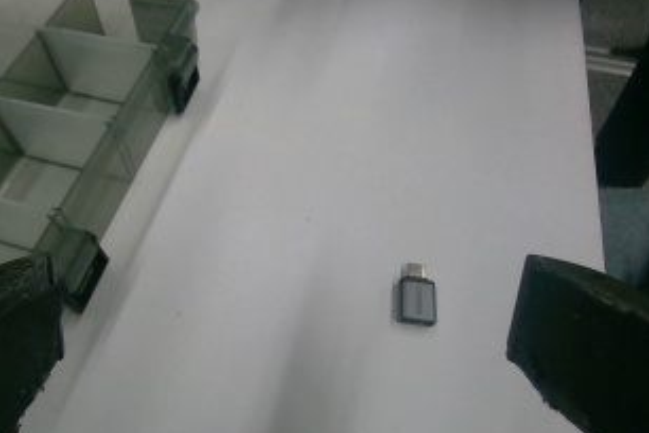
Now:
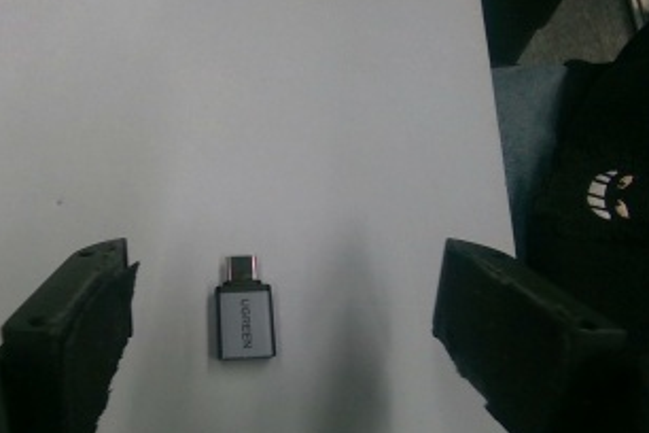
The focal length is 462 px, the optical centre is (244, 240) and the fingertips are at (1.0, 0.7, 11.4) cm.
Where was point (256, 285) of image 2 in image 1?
[425, 280]
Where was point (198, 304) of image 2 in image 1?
[387, 288]
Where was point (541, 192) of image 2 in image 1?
[646, 284]
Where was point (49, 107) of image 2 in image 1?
[304, 165]
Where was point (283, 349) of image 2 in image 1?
[439, 320]
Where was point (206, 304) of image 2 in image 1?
[391, 289]
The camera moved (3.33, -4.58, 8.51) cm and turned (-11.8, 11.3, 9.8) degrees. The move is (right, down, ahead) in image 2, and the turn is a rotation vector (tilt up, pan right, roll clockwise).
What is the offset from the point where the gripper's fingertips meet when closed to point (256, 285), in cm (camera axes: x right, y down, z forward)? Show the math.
In image 1: (425, 280)
Lens distortion: small
Corrected for the turn = (425, 280) rotated by (11.8, -11.3, -9.8) degrees = (324, 163)
Parallax in y = 163 - 285 = -122 px
Pixels from centre = 163 - 240 = -77 px
Depth = (focal length * move down - pixels from centre * move ahead) / parallax = (462 * (-4.58) - (-77) * 8.51) / (-122) = (-2115.96 - (-655.27)) / (-122) = -1460.69 / (-122) = 12.0 cm
Right of the camera = (x - centre x) * depth / focal length = (256 - 244) * 12.0 / 462 = 0.3 cm
Down from the camera = (y - centre y) * depth / focal length = (285 - 240) * 12.0 / 462 = 1.2 cm
From the fingertips = (right, down, depth) - fingertips = (0.3, 1.2, 12.0) - (1.0, 0.7, 11.4) = (-0.7, 0.5, 0.6) cm
Between the fingers? yes
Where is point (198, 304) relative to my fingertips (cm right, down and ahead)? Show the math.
In image 1: (387, 288)
Lens distortion: small
Corrected for the turn = (387, 288) rotated by (11.8, -11.3, -9.8) degrees = (290, 176)
Parallax in y = 176 - 304 = -128 px
Pixels from centre = 176 - 240 = -64 px
Depth = (focal length * move down - pixels from centre * move ahead) / parallax = (462 * (-4.58) - (-64) * 8.51) / (-128) = (-2115.96 - (-544.64)) / (-128) = -1571.32 / (-128) = 12.3 cm
Right of the camera = (x - centre x) * depth / focal length = (198 - 244) * 12.3 / 462 = -1.2 cm
Down from the camera = (y - centre y) * depth / focal length = (304 - 240) * 12.3 / 462 = 1.7 cm
From the fingertips = (right, down, depth) - fingertips = (-1.2, 1.7, 12.3) - (1.0, 0.7, 11.4) = (-2.2, 1.0, 0.9) cm
Between the fingers? maybe
